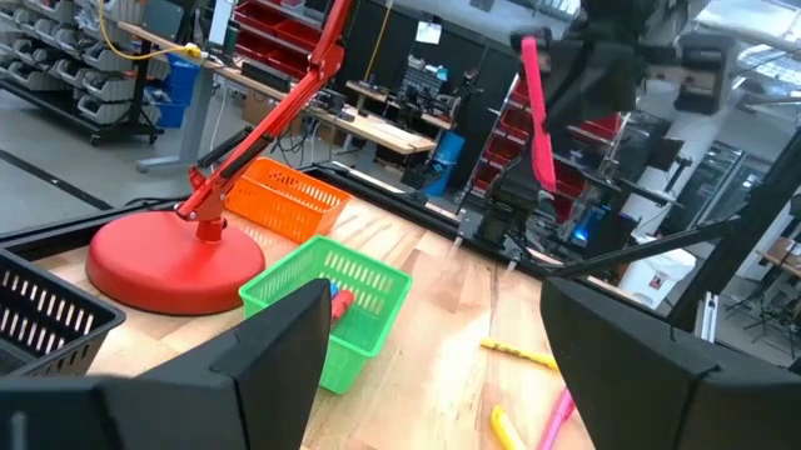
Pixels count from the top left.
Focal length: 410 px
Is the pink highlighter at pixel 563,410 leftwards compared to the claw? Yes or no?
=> no
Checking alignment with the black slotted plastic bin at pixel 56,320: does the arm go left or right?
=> left
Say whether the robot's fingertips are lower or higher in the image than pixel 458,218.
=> lower
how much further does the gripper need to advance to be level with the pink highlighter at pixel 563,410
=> 0.222 meters
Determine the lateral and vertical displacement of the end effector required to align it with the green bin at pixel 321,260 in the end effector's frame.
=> left 0.100 meters, down 0.126 meters
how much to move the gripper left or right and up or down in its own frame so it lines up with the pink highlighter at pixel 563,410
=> right 0.150 meters, down 0.255 meters
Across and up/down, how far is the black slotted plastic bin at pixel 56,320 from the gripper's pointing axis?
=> left 0.226 meters, down 0.083 meters
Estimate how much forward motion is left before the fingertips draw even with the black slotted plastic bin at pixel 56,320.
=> 0.117 meters
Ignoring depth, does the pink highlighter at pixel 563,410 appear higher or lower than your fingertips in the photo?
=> lower
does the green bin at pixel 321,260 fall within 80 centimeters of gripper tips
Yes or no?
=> yes
